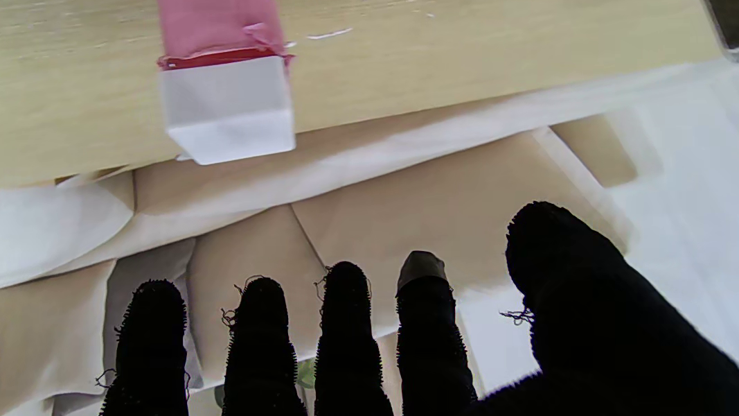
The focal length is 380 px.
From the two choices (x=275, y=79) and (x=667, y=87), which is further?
(x=667, y=87)

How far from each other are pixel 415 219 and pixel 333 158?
0.152m

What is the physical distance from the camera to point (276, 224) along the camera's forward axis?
1.823 ft

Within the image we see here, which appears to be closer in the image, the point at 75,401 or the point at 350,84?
the point at 350,84

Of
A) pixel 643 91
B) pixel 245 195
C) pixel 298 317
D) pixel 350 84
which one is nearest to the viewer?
pixel 350 84

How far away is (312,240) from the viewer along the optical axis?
54.8cm

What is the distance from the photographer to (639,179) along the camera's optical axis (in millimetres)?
594

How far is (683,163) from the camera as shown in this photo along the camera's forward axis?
1.999 ft

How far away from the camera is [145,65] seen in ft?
1.042

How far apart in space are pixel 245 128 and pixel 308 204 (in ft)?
1.283

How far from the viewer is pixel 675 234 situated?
0.574 m

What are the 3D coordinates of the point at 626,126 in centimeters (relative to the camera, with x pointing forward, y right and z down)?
(62.1, 40.4, -12.9)

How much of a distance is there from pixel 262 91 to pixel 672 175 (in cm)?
66.6

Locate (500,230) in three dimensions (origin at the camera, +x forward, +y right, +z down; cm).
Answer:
(55.5, 18.5, 3.2)

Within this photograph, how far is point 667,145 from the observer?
24.27 inches

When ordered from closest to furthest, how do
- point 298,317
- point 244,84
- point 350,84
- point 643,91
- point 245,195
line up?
point 244,84 → point 350,84 → point 298,317 → point 245,195 → point 643,91

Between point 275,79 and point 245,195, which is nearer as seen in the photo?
point 275,79

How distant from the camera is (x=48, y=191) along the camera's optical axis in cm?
56.2

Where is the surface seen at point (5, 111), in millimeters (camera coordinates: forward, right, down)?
(333, -350, -92)

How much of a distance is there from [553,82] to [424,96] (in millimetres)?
219

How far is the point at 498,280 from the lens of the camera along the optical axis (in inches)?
21.07

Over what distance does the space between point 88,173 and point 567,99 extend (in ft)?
2.501

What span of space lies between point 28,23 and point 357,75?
29.5 cm
